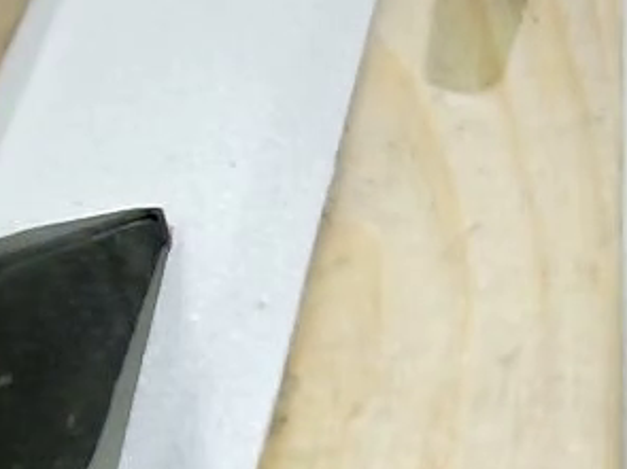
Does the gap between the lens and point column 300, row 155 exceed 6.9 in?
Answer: no
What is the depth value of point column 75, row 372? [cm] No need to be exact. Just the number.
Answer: 9
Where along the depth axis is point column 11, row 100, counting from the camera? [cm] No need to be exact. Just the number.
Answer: 13
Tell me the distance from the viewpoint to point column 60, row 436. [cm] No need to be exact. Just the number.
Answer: 9
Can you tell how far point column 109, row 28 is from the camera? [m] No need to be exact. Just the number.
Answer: 0.13
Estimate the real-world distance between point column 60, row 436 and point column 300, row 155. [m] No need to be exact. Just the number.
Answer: 0.06
